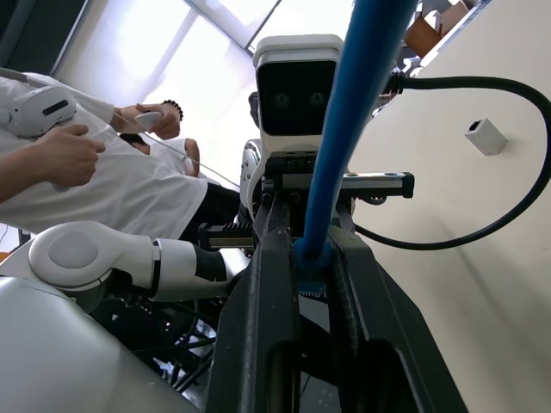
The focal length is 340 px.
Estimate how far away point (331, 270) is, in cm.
7.9
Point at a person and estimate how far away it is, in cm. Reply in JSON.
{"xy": [85, 172], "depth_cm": 69.0}
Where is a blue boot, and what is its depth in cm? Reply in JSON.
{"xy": [310, 259], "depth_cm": 8.2}
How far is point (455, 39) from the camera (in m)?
0.620
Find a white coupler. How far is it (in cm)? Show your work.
Pixel: (487, 135)
Edges: (472, 123), (501, 151)
Span in pixels = sqrt((501 - 472)**2 + (151 - 123)**2) = 40 px
Real span ~ 4.0 cm
Depth = focal length * real span / span in pixels = 340 * 4.0 / 40 = 34.0 cm
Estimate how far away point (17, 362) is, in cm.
22.0
